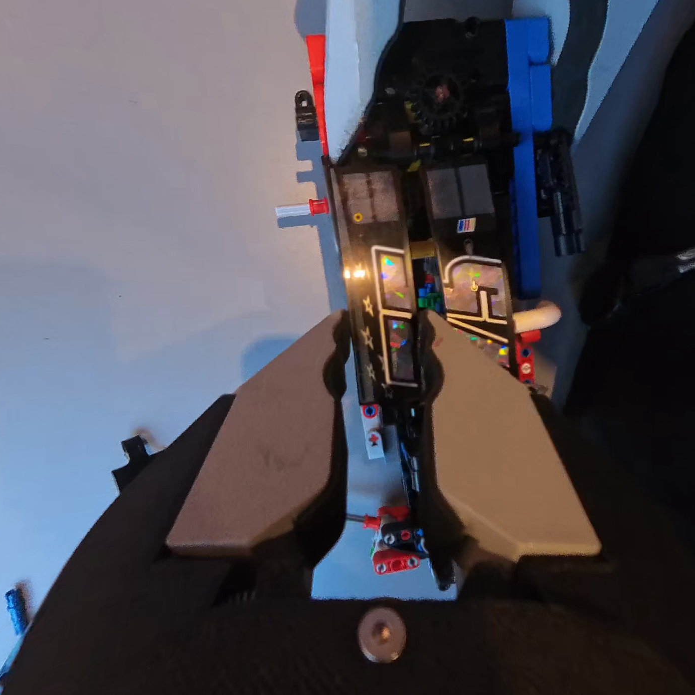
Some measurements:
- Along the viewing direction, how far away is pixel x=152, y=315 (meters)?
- 0.204m
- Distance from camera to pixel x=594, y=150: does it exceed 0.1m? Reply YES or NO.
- YES
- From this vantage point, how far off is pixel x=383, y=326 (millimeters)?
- 141mm
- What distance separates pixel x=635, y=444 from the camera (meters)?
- 0.176m
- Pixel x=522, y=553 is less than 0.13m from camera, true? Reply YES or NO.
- YES
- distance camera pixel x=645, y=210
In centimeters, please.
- 18.0cm
